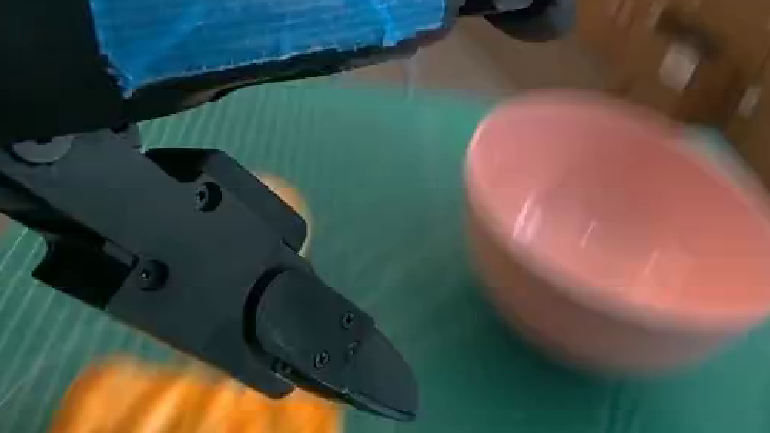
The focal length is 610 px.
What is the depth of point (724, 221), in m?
0.382
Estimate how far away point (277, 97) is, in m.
0.495
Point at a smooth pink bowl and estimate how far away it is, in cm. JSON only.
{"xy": [629, 253], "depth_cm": 40.4}
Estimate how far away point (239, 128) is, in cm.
44.9
